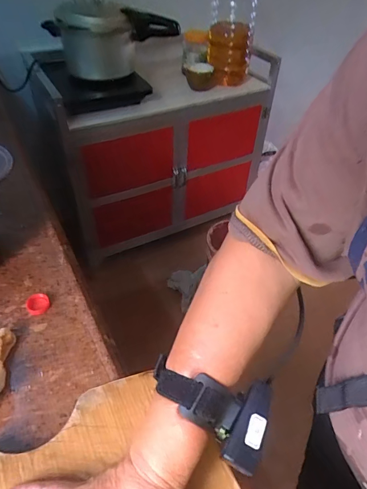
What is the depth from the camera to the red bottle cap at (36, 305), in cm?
47.2
